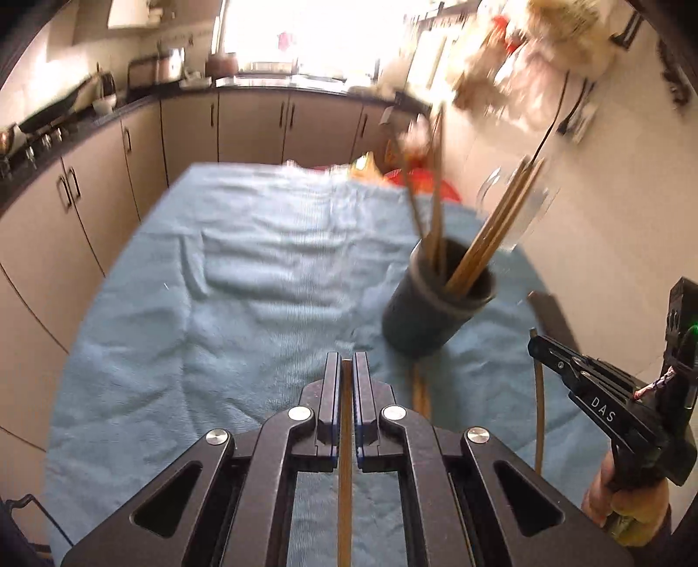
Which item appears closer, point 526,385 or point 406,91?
point 526,385

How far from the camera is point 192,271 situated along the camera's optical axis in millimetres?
272

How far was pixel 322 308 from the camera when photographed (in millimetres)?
283

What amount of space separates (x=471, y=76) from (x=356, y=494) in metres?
1.103

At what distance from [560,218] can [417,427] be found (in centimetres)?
67.9

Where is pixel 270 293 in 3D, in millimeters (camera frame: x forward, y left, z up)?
(280, 82, -3)

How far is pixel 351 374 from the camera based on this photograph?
0.119m

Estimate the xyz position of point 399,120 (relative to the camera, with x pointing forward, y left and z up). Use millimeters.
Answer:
(1178, -274, 888)

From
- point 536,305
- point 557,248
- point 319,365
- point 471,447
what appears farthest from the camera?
point 557,248

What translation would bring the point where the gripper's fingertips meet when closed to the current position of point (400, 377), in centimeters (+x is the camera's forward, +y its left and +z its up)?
(11.8, -5.2, -5.0)

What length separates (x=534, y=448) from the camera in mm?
211

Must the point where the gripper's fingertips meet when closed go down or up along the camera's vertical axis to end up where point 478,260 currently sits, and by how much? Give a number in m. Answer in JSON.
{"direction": "up", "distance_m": 0.064}

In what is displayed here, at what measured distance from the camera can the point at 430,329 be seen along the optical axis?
0.752 feet

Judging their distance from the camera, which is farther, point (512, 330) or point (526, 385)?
point (512, 330)

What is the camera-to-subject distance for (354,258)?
34.6 cm

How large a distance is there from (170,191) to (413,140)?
1051mm

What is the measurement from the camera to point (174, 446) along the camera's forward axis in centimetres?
15.4

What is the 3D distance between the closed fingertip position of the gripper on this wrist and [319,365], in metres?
0.117

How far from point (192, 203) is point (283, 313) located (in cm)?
25.3

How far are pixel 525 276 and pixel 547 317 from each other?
103 mm

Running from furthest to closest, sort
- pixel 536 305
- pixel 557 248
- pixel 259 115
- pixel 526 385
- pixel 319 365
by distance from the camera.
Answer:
1. pixel 259 115
2. pixel 557 248
3. pixel 536 305
4. pixel 526 385
5. pixel 319 365

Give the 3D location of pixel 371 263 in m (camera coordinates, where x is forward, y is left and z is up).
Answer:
(0.347, -0.032, 0.035)

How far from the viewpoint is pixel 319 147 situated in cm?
128.2

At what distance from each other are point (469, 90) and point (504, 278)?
0.831 meters

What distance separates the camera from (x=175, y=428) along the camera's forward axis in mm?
165

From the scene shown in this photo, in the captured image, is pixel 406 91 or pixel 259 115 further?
pixel 406 91

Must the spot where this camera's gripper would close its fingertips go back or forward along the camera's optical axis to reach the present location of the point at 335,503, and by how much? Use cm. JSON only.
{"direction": "forward", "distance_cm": 2.9}
